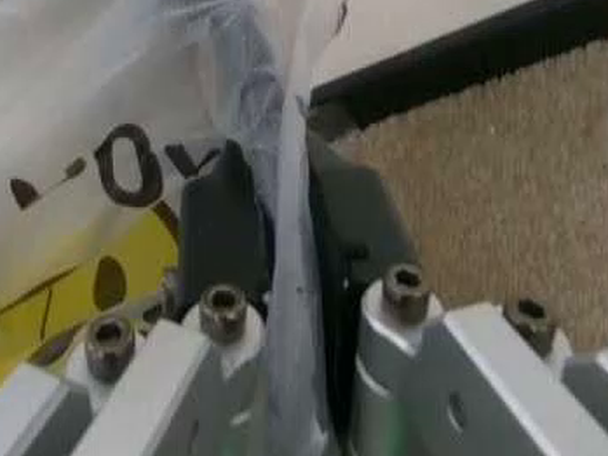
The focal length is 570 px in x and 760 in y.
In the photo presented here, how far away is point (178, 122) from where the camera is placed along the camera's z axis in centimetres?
14.8

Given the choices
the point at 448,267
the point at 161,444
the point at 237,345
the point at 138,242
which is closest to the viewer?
the point at 161,444

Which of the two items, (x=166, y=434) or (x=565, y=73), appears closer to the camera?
(x=166, y=434)

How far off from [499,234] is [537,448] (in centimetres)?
39.8

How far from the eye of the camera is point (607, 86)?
46.4 cm

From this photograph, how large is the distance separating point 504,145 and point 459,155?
33mm

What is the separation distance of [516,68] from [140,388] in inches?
18.65

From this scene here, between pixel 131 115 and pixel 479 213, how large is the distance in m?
0.36

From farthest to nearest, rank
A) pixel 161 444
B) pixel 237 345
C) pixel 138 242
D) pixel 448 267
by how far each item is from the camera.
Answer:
pixel 448 267
pixel 138 242
pixel 237 345
pixel 161 444

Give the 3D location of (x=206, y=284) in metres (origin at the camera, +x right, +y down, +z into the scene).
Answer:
(-0.017, 0.007, 0.095)

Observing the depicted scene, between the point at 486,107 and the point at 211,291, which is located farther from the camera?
the point at 486,107

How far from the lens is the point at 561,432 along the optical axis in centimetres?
7.1

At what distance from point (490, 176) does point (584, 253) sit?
2.96 inches

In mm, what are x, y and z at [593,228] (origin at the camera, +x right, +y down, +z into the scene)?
(197, -1, 431)

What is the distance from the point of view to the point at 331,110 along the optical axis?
496mm

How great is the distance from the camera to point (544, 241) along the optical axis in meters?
0.44

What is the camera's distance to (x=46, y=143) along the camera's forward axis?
15.5cm

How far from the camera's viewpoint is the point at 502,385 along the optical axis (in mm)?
76

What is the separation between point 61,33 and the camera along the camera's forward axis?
0.15 meters

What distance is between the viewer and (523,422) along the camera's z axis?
0.234ft

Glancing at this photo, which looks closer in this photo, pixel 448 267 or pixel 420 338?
pixel 420 338

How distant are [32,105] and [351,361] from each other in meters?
0.11

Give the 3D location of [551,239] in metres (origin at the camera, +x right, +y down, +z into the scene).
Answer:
(0.172, 0.005, 0.436)
